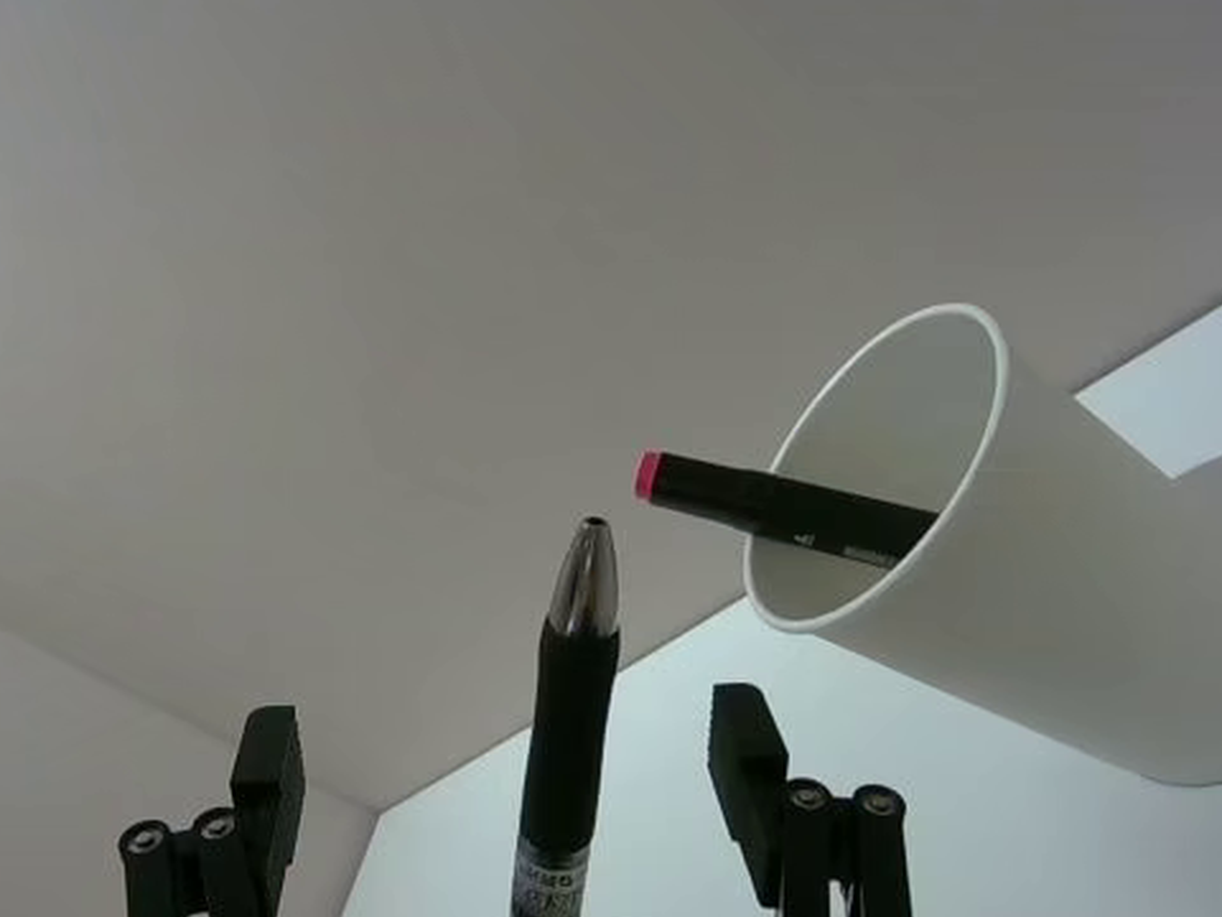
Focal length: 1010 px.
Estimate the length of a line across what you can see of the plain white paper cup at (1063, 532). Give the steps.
Physical size ≈ 7.1 cm
Edges: (993, 709), (1106, 428)
Apparent size = √((1106 − 993)² + (709 − 428)²) = 303 px
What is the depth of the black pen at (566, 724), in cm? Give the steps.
Physical size ≈ 1.0 cm
Edges: (536, 721), (604, 728)
Apparent size = √((604 − 536)² + (728 − 721)²) = 68 px
Distance from the camera = focal length × physical size / apparent size = 1010 × 1.0 / 68 = 14.9 cm
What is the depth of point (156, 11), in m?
0.35
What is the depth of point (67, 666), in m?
0.77
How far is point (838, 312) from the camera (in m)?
0.37
